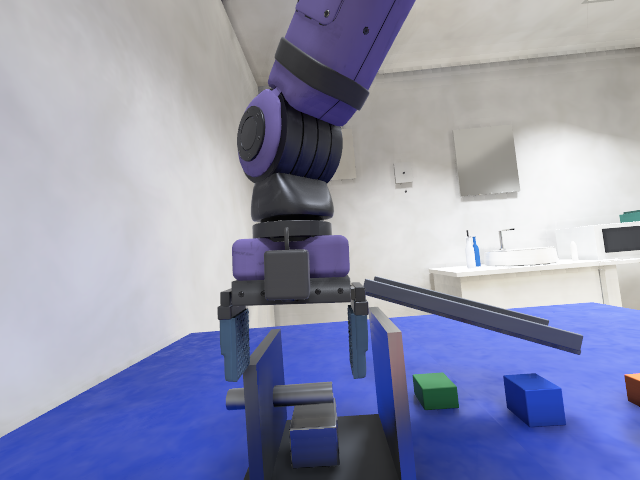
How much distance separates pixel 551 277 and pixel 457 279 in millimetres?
733

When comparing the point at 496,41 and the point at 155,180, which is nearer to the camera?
the point at 155,180

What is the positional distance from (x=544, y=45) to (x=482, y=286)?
8.613ft

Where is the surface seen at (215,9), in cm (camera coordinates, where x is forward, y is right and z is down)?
(194.5, -72.6, -160.0)

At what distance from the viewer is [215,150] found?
5.648 feet

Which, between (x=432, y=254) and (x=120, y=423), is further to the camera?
(x=432, y=254)

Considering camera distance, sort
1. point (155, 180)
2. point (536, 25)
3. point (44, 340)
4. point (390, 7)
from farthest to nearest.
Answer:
point (536, 25) → point (155, 180) → point (44, 340) → point (390, 7)

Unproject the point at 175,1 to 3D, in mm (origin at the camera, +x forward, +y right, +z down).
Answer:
(1369, -706, -1165)

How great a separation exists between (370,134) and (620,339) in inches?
109.34

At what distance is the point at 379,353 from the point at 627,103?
4.463 metres

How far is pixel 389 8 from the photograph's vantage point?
0.574 ft

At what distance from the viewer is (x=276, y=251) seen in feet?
0.663

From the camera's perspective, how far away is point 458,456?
34.0cm

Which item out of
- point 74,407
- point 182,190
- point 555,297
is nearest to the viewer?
point 74,407

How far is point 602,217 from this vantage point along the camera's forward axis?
9.596 ft

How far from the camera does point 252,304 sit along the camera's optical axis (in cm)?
22.2

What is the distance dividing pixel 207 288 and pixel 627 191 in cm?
414.8

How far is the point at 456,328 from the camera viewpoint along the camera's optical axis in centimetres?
86.8

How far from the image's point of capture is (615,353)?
592 mm

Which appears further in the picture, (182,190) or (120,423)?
(182,190)

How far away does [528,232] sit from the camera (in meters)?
2.943

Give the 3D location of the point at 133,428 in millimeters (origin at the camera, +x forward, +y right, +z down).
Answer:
(461, -307, 310)

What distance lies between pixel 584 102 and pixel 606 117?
0.276 m
